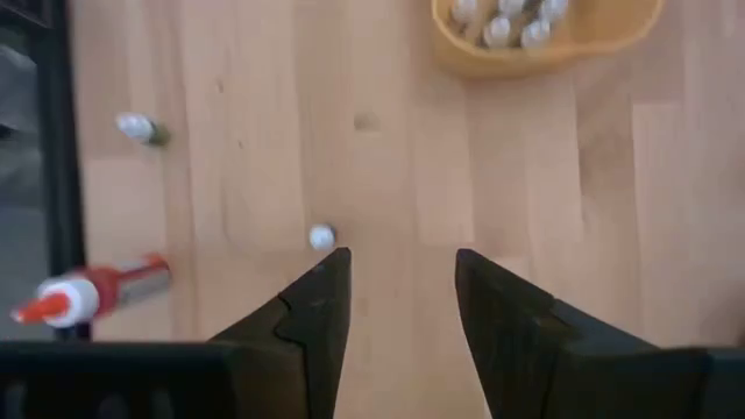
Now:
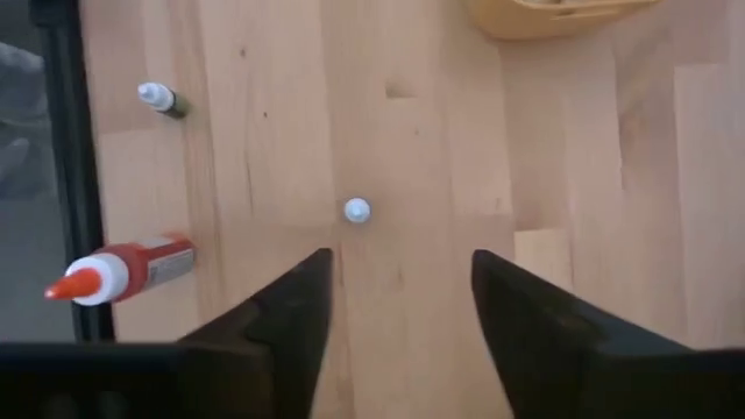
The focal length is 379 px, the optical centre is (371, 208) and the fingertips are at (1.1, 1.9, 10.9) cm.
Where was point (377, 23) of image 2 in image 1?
[349, 62]
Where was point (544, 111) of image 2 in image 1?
[507, 144]
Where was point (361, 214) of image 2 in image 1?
[321, 242]
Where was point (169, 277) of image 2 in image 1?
[144, 297]
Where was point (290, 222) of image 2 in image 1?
[262, 246]
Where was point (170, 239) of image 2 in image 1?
[146, 260]
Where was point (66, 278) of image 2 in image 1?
[36, 302]
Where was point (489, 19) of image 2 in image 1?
[452, 61]
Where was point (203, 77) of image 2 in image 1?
[183, 107]
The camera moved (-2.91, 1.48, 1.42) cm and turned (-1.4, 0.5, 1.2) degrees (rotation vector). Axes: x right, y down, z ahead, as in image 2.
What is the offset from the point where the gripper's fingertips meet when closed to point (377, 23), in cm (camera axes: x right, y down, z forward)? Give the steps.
In image 1: (349, 62)
Lens distortion: small
Without the rotation = (349, 62) rotated by (1.4, -0.5, -1.2) degrees = (342, 52)
Disparity in x = 342 - 377 = -35 px
Pixels from centre = 342 - 371 = -29 px
Depth = (focal length · move right - pixels from centre · move ahead) / disparity = (379 · (-2.91) - (-29) · 1.42) / (-35) = (-1102.89 - (-41.18)) / (-35) = -1061.71 / (-35) = 30.3 cm
Right of the camera = (x - centre x) · depth / focal length = (377 - 371) · 30.3 / 379 = 0.5 cm
Down from the camera = (y - centre y) · depth / focal length = (23 - 208) · 30.3 / 379 = -14.8 cm
Offset = (right, down, depth) - fingertips = (0.5, -14.8, 30.3) - (1.1, 1.9, 10.9) = (-0.6, -16.7, 19.4) cm
If I closed now, would that point be between the fingertips? no
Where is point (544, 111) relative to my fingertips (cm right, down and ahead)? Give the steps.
In image 1: (507, 144)
Lens distortion: small
Without the rotation = (507, 144) rotated by (1.4, -0.5, -1.2) degrees = (502, 132)
Disparity in x = 502 - 544 = -42 px
Pixels from centre = 502 - 371 = 131 px
Depth = (focal length · move right - pixels from centre · move ahead) / disparity = (379 · (-2.91) - 131 · 1.42) / (-42) = (-1102.89 - 186.02) / (-42) = -1288.91 / (-42) = 30.7 cm
Right of the camera ≈ 14.1 cm
Down from the camera ≈ -8.0 cm
Offset = (right, down, depth) - fingertips = (14.1, -8.0, 30.7) - (1.1, 1.9, 10.9) = (13.0, -9.9, 19.8) cm
If I closed now, would that point be between the fingertips? no
